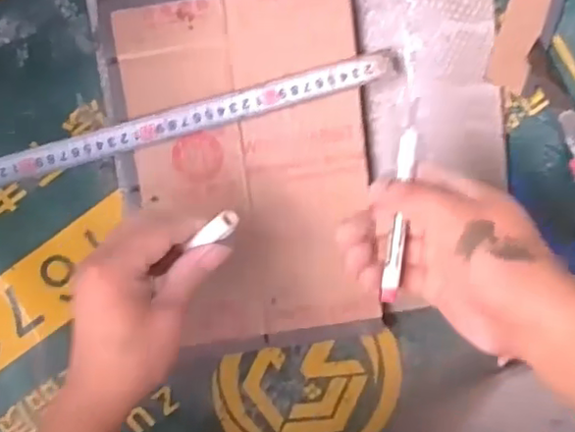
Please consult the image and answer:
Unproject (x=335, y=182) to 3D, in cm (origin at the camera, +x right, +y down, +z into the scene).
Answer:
(3.6, -2.5, 51.0)

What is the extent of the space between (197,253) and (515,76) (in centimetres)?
32.1

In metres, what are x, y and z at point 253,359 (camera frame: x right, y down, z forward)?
(-0.031, 0.129, 0.535)

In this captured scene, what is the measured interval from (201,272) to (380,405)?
25.6cm

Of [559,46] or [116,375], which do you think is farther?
[559,46]

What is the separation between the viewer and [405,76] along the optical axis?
1.762 feet

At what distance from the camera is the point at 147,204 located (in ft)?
1.614

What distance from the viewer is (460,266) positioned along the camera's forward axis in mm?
344

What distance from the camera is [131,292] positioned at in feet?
1.143

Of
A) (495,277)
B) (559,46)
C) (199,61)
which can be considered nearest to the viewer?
(495,277)

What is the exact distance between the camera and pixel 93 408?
347 mm

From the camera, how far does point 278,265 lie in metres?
0.509

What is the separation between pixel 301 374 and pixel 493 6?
1.120ft

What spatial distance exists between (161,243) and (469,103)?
11.85 inches

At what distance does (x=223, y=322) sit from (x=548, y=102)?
325 millimetres

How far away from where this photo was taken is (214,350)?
20.67 inches

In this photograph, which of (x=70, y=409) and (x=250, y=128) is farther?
(x=250, y=128)

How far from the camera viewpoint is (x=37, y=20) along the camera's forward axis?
1.673ft

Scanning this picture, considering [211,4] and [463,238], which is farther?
[211,4]

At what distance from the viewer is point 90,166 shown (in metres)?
0.513

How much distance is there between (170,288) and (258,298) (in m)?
0.142

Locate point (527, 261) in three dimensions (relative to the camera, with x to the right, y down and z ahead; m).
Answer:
(0.124, 0.026, 0.339)

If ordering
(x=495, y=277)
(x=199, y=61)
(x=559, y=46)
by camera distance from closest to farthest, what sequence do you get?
(x=495, y=277), (x=199, y=61), (x=559, y=46)
